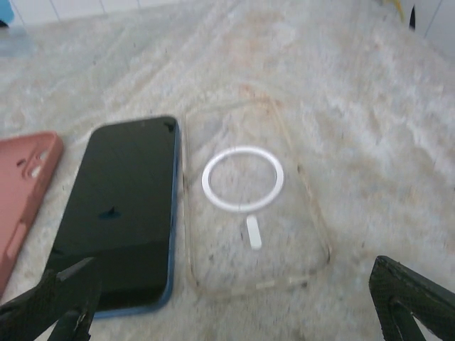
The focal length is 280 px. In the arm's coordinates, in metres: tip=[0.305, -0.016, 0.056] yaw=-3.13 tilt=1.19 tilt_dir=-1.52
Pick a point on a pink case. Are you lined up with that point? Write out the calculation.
Pink case: at (21, 192)
Going straight down, the gripper lands at: (246, 314)
Gap right in the picture: about -0.158 m
Gap up in the picture: about 0.082 m
Picture right, in the arm's axes = (cos(yaw), sin(yaw)) = (cos(-3.13), sin(-3.13)) = (-1.000, -0.012)
Picture up, in the arm's axes = (-sin(yaw), cos(yaw)) = (0.012, -1.000)
Move = gap right * picture right + gap up * picture up = -0.158 * (-1.000, -0.012) + 0.082 * (0.012, -1.000) = (0.159, -0.080) m
Target = tip + move = (0.305, -0.016) + (0.159, -0.080) = (0.464, -0.096) m
Length of the move = sqrt(0.159^2 + (-0.080)^2) = 0.178 m
Lined up (within 0.02 m)? 0.178 >= 0.02, so no
